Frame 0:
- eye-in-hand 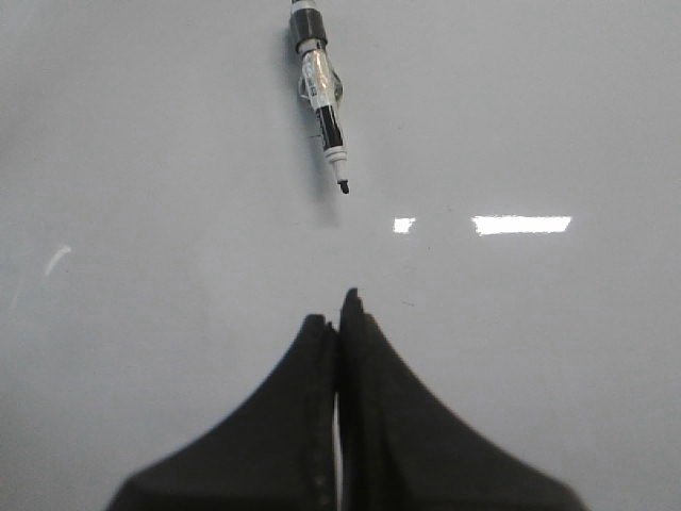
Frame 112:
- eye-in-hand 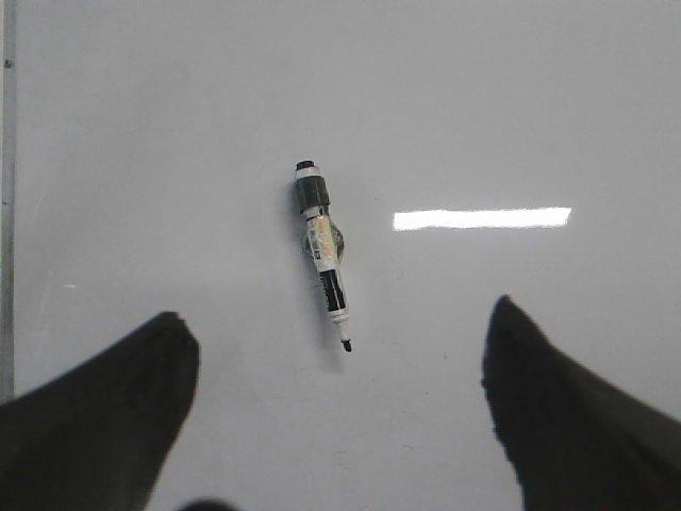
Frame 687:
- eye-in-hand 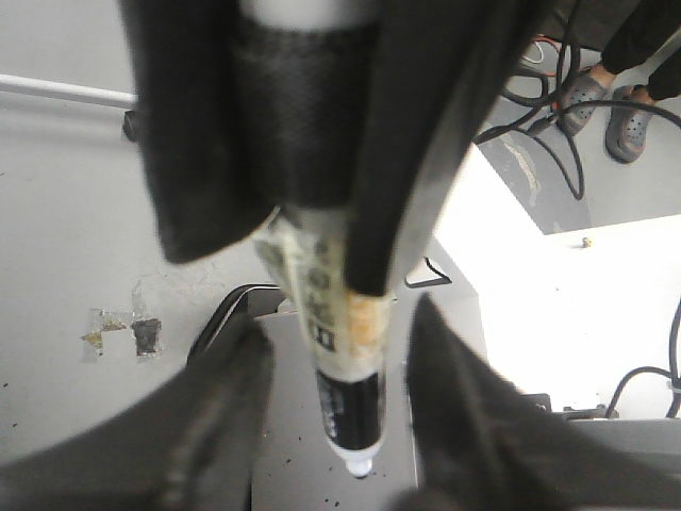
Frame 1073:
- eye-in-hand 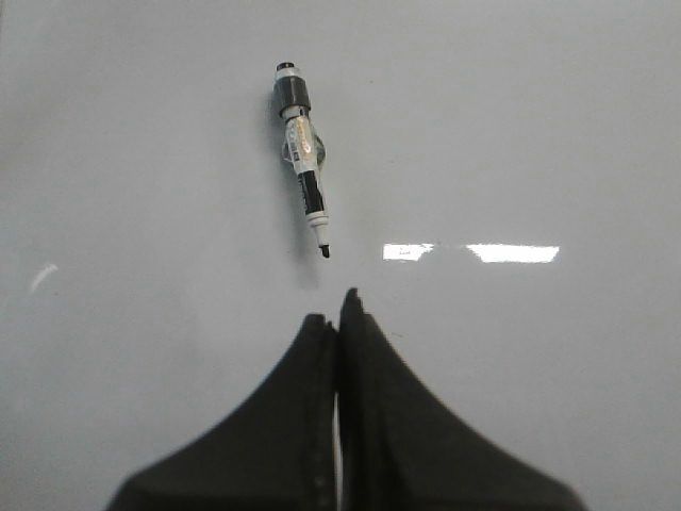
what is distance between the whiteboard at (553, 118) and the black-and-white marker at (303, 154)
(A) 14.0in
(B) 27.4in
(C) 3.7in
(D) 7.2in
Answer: D
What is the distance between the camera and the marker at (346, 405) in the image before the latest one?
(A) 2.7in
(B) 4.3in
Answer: B
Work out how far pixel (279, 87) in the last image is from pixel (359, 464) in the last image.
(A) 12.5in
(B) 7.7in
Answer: A
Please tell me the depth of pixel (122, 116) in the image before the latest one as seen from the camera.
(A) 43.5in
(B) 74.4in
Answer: A
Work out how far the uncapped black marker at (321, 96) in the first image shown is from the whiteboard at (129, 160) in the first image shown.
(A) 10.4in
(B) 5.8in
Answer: B
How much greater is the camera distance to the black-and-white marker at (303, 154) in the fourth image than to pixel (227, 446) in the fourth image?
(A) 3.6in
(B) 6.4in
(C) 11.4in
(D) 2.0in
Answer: C
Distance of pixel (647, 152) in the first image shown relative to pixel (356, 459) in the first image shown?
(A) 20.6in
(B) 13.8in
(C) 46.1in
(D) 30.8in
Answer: B
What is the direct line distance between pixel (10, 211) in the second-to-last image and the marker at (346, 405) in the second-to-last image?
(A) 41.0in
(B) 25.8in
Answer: A
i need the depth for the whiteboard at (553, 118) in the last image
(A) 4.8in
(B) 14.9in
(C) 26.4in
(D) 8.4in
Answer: B
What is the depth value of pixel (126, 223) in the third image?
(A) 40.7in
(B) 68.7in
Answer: A
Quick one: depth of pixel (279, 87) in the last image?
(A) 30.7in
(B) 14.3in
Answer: B
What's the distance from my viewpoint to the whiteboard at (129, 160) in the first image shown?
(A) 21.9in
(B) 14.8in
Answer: B
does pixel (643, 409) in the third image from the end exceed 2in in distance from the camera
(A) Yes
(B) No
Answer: A
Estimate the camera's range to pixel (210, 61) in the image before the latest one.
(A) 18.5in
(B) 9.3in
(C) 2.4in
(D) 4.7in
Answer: C
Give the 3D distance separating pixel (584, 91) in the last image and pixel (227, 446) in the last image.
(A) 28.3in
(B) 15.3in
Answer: B
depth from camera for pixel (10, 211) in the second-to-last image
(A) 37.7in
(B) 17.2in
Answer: A
